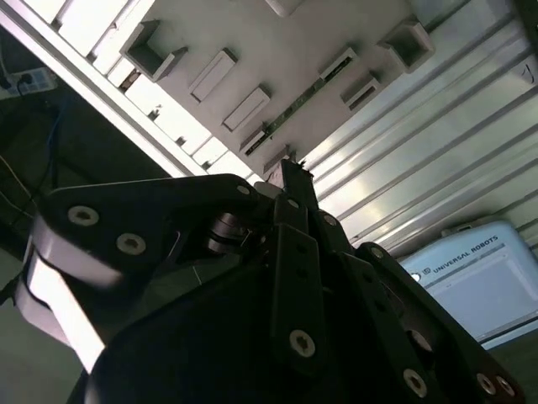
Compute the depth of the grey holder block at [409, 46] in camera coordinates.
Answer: 11.5 in
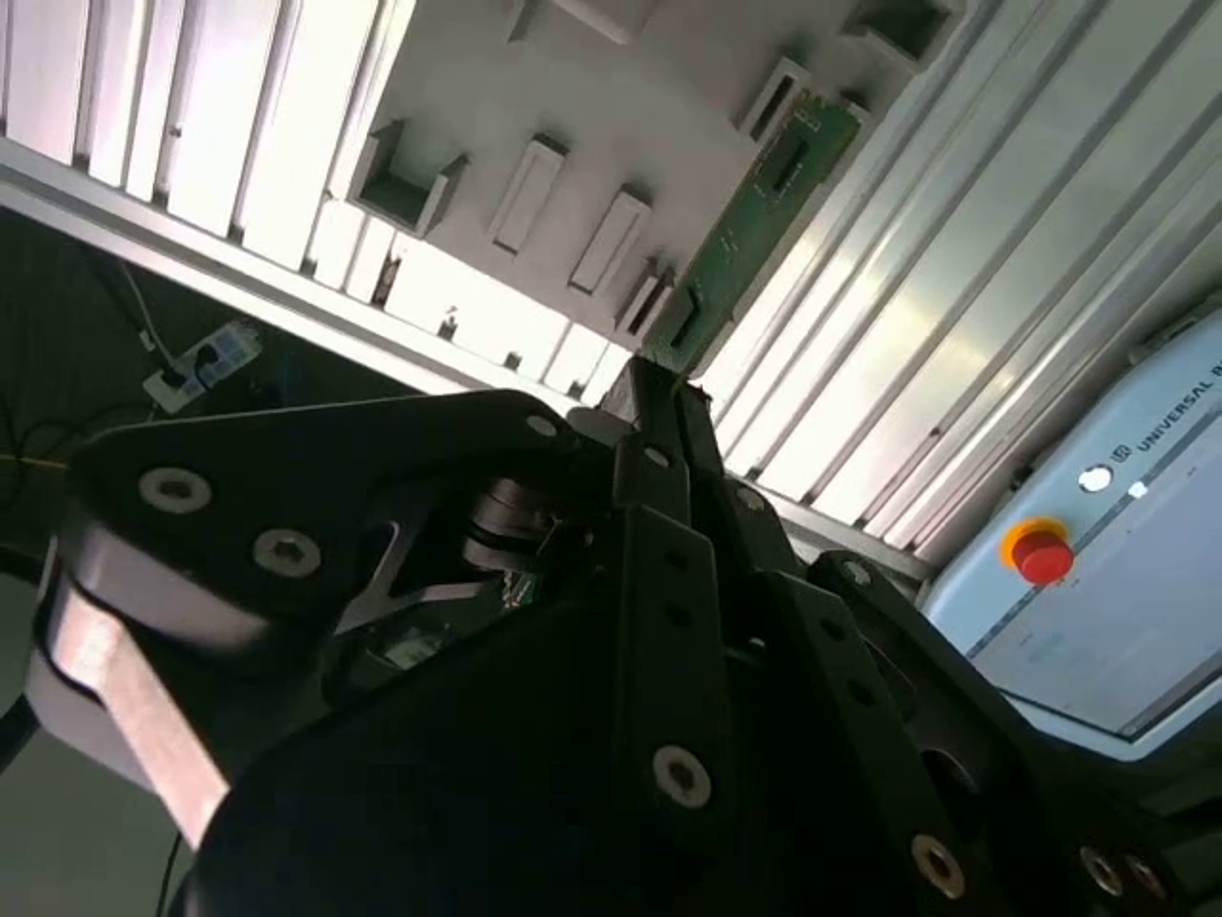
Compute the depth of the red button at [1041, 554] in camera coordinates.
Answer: 16.1 in
